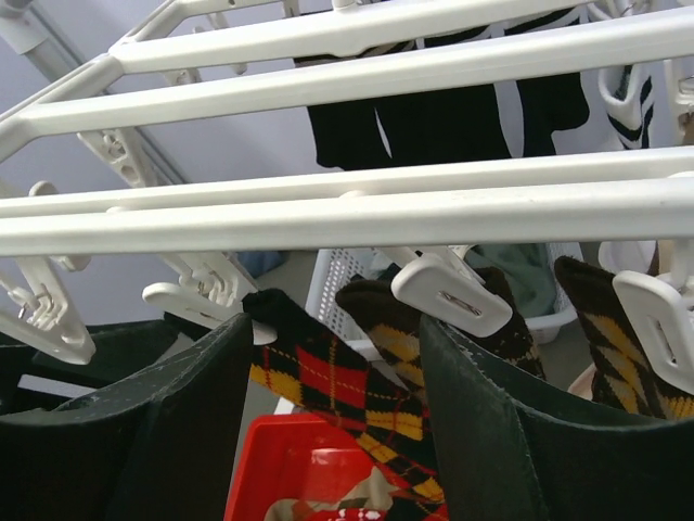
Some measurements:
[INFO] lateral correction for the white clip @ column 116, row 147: left: 11.7cm
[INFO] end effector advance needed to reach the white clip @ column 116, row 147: 11.0cm
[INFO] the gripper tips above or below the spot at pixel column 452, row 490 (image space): above
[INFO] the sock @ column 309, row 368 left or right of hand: left
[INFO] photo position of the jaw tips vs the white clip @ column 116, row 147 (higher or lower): lower
